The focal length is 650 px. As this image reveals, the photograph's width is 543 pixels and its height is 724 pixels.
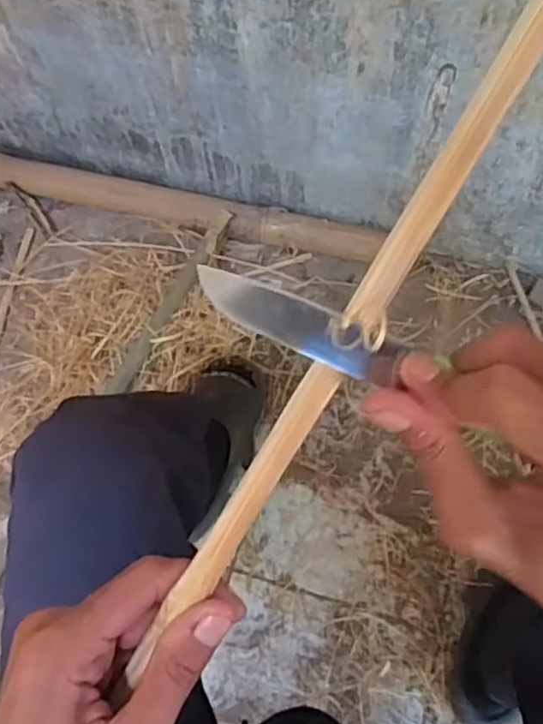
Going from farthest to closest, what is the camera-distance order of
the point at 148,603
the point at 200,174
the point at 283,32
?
the point at 200,174 → the point at 283,32 → the point at 148,603

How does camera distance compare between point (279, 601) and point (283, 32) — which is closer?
point (283, 32)

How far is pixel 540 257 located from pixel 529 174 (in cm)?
20.1

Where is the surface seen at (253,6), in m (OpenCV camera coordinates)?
(-0.021, -0.459, 0.823)

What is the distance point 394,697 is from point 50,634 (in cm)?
74.8

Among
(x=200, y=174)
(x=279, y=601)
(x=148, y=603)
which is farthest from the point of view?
(x=200, y=174)

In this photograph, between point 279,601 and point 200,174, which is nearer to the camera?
point 279,601

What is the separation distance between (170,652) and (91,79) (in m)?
1.009

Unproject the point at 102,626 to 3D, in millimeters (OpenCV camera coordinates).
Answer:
(-66, 105, 271)

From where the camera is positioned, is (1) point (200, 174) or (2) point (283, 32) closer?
(2) point (283, 32)

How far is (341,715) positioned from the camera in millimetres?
875

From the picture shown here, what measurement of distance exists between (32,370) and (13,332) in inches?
4.42

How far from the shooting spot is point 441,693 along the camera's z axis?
0.880 m

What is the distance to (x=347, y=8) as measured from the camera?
2.559ft

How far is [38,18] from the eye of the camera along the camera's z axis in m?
0.972

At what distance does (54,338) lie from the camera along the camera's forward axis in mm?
1091

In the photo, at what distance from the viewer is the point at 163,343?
3.458ft

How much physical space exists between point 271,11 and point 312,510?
69.8 cm

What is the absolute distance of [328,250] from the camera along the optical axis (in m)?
1.173

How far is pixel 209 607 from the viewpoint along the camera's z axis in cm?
27.0

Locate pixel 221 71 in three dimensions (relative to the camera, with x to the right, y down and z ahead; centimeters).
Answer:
(-7.1, -42.6, 94.1)

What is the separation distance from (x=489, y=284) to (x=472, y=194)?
0.184 metres

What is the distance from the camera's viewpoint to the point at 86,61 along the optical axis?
3.351 ft
